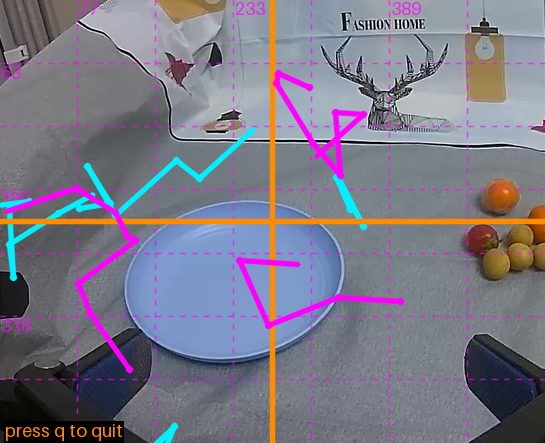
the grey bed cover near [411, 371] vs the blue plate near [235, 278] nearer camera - The grey bed cover.
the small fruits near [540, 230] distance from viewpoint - 418 mm.
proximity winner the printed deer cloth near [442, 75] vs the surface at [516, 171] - The surface at [516, 171].
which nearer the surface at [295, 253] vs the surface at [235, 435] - The surface at [235, 435].
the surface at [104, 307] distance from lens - 419 mm.
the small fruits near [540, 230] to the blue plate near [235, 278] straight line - 297 mm.
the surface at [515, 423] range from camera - 66 mm.
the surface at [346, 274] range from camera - 433 mm.
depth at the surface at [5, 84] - 473 mm.
